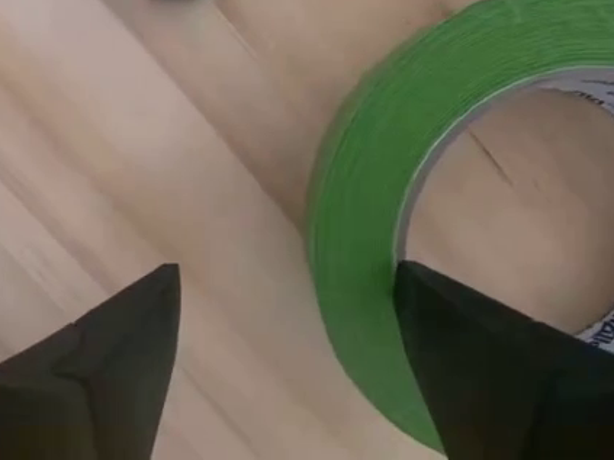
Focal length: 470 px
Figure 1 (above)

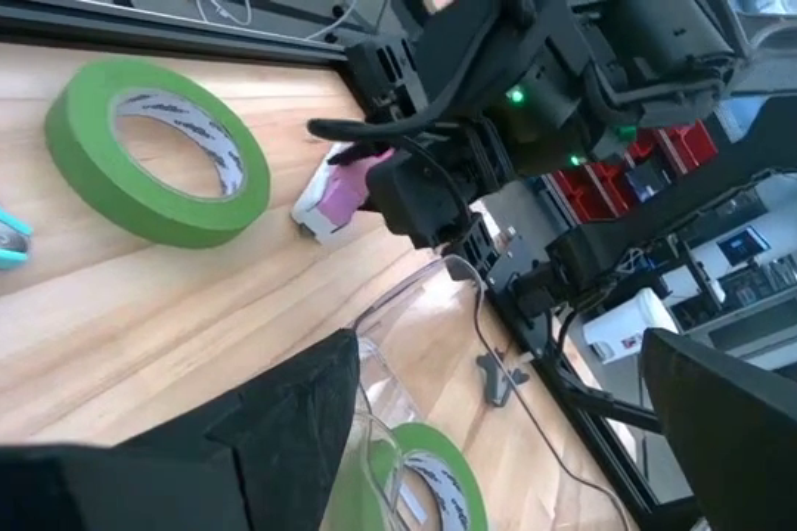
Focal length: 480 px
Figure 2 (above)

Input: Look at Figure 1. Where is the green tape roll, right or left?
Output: Right.
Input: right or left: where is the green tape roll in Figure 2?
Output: Left.
